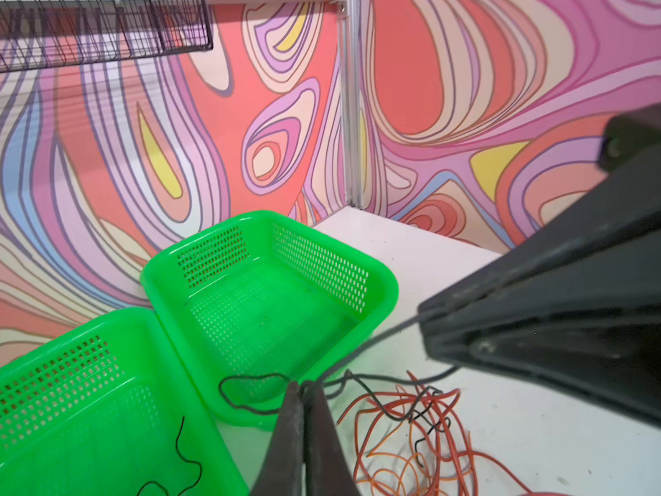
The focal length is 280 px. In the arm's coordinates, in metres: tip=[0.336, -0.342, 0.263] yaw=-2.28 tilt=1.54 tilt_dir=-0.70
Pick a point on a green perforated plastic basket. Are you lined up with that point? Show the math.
Green perforated plastic basket: at (267, 296)
Spot straight below the gripper: below the image
Error right in the image ≈ -0.086 m
Error up in the image ≈ 0.346 m
Image right, in the arm's axes = (cos(yaw), sin(yaw)) = (cos(-2.28), sin(-2.28)) = (-0.651, -0.759)
Image up, in the arm's axes = (-sin(yaw), cos(yaw)) = (0.759, -0.651)
Move = error right × image right + error up × image up = -0.086 × (-0.651, -0.759) + 0.346 × (0.759, -0.651) = (0.319, -0.160) m
Target = tip + move = (0.336, -0.342) + (0.319, -0.160) = (0.655, -0.502) m
Length of the move = √(0.319² + (-0.160)²) = 0.357 m
Lined up (within 0.02 m)? 0.357 ≥ 0.02, so no
